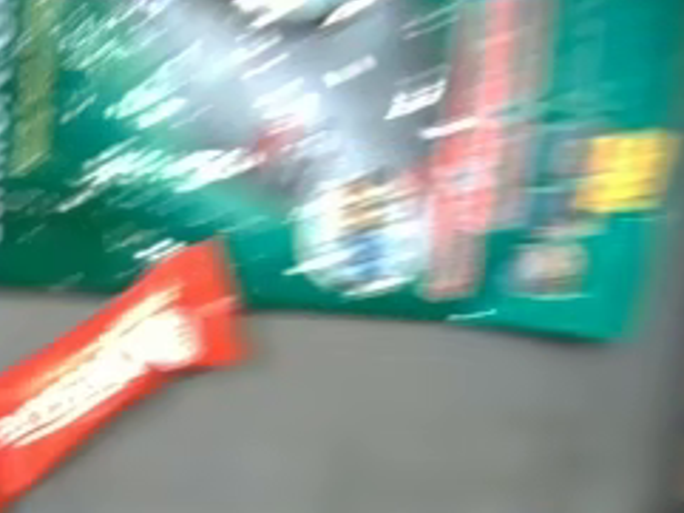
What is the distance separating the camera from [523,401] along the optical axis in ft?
0.903

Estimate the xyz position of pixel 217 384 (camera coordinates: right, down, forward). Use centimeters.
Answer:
(-3.5, 3.5, 25.3)

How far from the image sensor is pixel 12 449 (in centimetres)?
23.8

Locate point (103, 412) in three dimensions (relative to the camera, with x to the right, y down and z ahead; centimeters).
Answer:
(-6.4, 4.2, 24.2)

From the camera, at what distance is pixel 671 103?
0.884 ft

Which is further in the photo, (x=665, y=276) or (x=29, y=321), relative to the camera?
(x=665, y=276)

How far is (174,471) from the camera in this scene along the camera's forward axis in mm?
252

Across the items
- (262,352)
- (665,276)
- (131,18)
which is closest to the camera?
(131,18)

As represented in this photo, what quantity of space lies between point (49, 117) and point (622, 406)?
18.6 centimetres

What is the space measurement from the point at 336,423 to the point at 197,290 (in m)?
0.056

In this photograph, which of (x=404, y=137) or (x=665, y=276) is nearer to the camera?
(x=404, y=137)

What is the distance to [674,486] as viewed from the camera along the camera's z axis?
0.279 metres

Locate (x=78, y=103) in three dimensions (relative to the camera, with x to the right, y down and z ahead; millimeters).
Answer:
(-68, -39, 234)

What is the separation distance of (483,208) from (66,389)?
0.124 metres

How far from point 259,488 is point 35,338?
0.075m

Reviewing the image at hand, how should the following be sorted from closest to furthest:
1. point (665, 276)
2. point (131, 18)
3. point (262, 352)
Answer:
point (131, 18) → point (262, 352) → point (665, 276)

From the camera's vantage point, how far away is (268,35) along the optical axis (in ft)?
0.798

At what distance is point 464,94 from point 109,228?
10.2cm

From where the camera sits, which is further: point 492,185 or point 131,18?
point 492,185

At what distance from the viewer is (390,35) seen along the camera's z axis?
0.821ft

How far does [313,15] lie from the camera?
246 mm

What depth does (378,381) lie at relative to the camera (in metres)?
0.264

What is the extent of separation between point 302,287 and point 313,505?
63 mm
